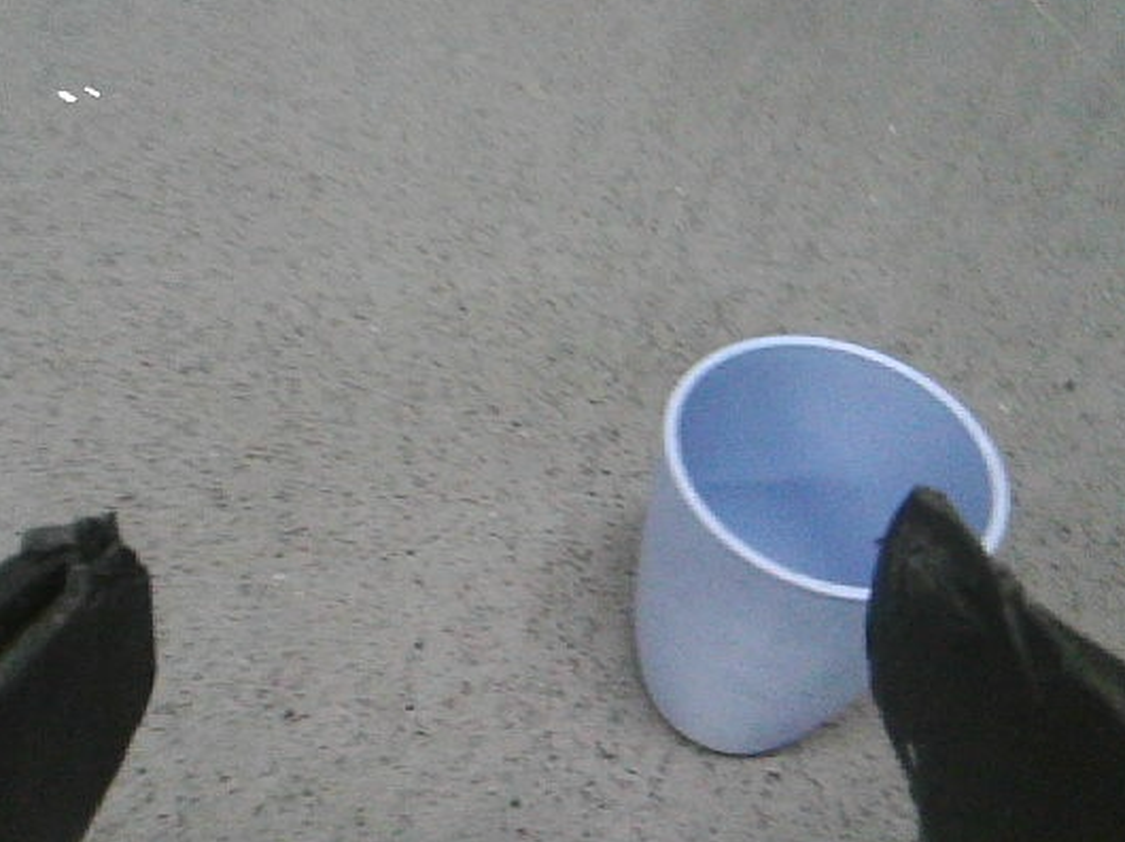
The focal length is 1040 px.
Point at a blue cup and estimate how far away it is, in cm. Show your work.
Pixel: (797, 437)
Edge pixels: (642, 673), (922, 374)
Span in pixels = √((922 − 642)² + (673 − 374)²) = 410 px
Physical span ≈ 11.2 cm
Depth = focal length × physical span / span in pixels = 1040 × 11.2 / 410 = 28.4 cm
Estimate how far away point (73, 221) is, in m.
0.436
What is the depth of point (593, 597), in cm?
33.0
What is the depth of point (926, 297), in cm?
45.2
